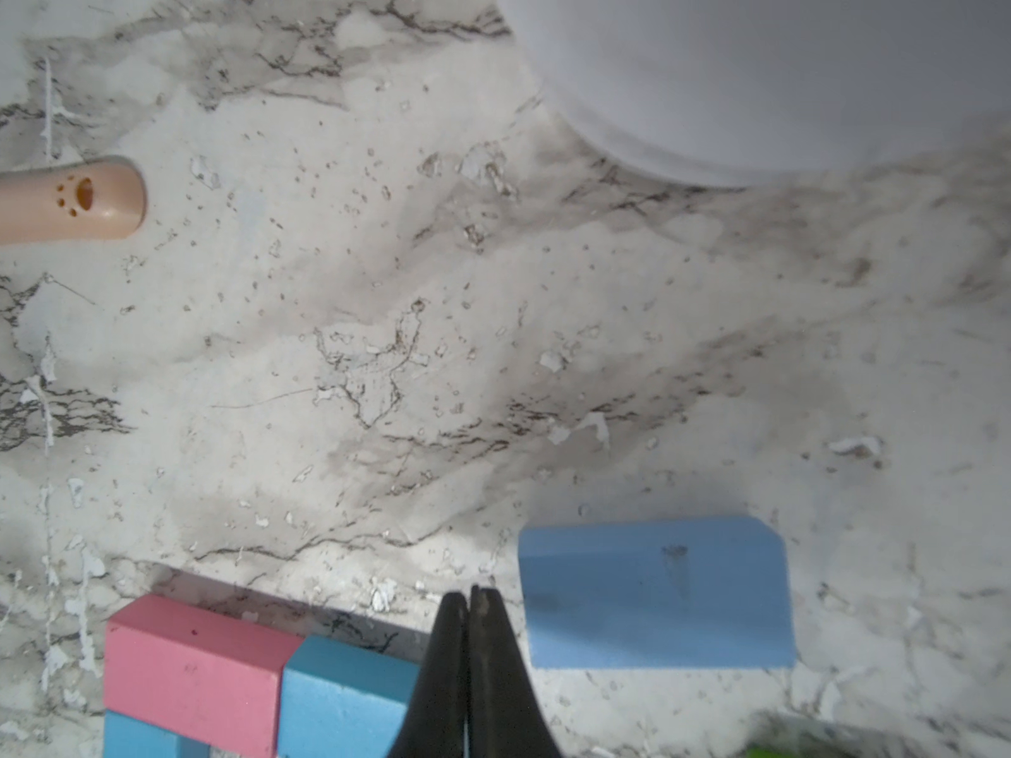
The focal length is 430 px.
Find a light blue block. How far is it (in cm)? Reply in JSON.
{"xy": [656, 593], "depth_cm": 10.0}
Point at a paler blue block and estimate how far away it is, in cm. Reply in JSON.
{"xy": [125, 733], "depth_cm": 13.5}
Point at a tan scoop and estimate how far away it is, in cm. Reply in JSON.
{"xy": [66, 203], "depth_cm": 13.0}
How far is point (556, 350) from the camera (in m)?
0.115
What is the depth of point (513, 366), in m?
0.117
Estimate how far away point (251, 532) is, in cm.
13.7
